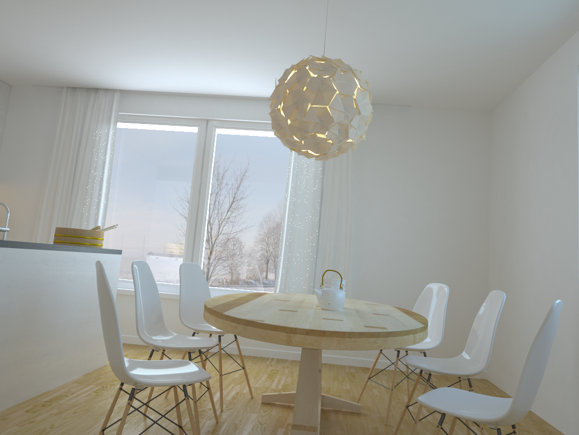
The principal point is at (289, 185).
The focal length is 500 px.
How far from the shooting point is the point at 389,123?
5365 millimetres

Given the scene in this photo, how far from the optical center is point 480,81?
4506 mm

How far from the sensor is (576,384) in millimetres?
3165

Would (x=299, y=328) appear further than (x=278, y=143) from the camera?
No

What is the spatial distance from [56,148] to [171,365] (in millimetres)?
4102

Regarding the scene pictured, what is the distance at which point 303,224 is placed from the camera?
17.0 ft

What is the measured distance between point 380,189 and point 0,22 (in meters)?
3.79

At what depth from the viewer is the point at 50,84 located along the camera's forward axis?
220 inches

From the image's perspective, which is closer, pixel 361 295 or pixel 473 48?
pixel 473 48

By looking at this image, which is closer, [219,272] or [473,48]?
[473,48]

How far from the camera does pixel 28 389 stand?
3.07m

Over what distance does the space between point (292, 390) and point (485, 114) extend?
3431mm

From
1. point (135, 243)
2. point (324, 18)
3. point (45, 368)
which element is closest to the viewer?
point (45, 368)

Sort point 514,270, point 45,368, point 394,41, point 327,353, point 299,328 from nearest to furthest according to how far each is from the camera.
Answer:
point 299,328
point 45,368
point 394,41
point 514,270
point 327,353

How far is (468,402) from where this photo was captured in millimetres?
2044

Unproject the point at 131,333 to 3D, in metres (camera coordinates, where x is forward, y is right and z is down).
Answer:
(5.22, -1.65, 1.54)

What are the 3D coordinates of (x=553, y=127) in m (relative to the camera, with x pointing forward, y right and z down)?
(3.77, 1.99, -0.44)

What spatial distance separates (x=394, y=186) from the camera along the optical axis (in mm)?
5257

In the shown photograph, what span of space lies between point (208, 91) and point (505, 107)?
3.02 metres

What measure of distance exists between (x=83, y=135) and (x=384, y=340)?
4.62m

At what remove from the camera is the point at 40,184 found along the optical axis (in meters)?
5.56

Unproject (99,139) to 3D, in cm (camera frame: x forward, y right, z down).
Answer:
(551, -209, -51)

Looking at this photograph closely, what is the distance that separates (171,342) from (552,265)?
271 cm
